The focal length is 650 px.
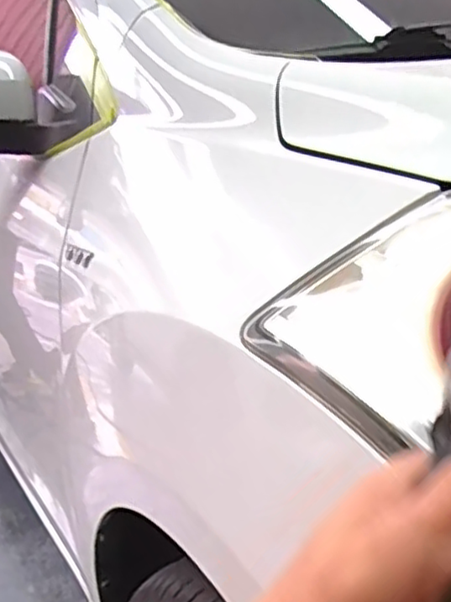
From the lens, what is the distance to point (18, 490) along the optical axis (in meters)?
1.95

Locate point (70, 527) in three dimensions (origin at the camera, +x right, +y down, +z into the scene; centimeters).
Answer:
(-49.6, 72.8, 216.0)

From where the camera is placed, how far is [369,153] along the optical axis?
457 mm

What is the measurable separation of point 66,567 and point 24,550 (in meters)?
0.14

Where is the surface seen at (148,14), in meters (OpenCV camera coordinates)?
(-0.093, -0.345, 0.778)

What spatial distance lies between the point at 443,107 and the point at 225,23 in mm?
708

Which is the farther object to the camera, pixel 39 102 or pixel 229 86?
pixel 39 102

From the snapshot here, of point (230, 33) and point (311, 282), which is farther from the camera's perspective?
point (230, 33)

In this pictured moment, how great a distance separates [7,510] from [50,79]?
133.5cm

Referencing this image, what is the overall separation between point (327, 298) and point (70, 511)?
1.99 meters

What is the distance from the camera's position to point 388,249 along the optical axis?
42.0 cm

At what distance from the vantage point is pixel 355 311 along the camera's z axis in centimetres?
44.2

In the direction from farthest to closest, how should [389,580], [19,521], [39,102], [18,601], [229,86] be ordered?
[19,521] → [18,601] → [39,102] → [229,86] → [389,580]

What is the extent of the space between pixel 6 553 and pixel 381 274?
1.64 m

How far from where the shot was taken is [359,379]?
0.47 metres

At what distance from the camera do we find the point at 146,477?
2.18 metres

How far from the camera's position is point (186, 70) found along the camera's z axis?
0.80 metres

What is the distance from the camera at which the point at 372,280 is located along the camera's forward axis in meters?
0.43

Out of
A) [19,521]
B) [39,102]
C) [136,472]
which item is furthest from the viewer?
[136,472]

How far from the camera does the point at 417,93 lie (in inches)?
19.47

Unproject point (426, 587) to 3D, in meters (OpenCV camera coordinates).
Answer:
(0.051, 0.072, 0.166)

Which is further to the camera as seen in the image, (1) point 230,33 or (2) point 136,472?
(2) point 136,472

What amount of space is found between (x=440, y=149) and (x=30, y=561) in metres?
1.61
